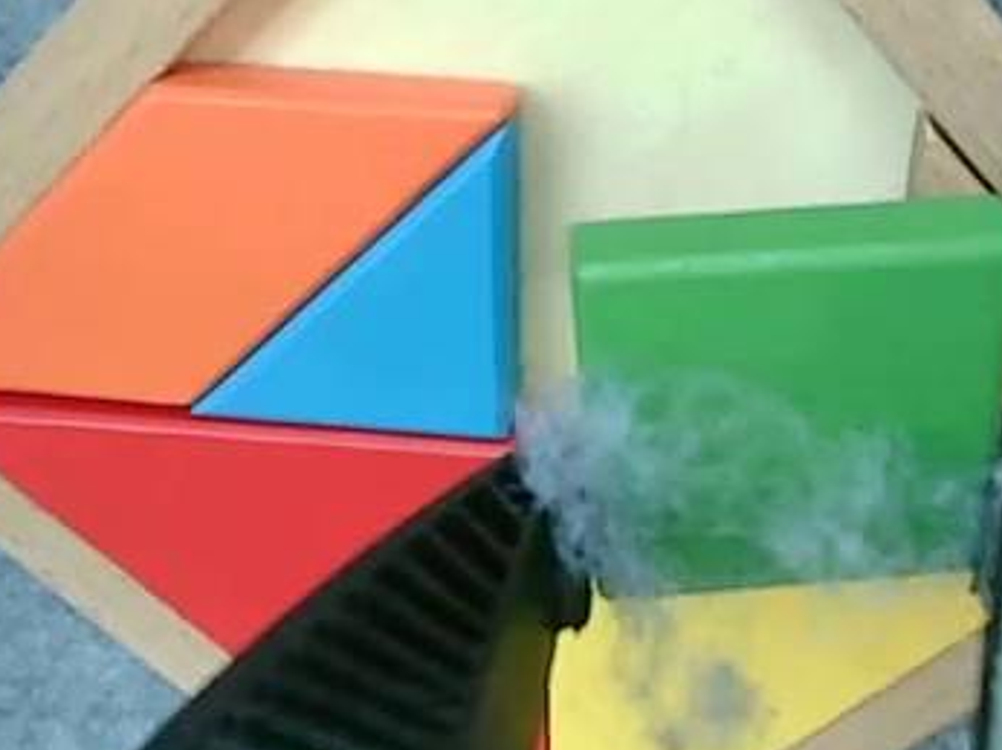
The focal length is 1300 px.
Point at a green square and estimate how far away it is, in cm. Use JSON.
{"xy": [806, 360], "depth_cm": 10.2}
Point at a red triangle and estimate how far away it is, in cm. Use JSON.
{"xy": [227, 516], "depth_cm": 14.2}
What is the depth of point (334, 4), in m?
0.12
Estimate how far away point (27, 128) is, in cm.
12.6
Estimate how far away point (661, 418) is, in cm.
10.5
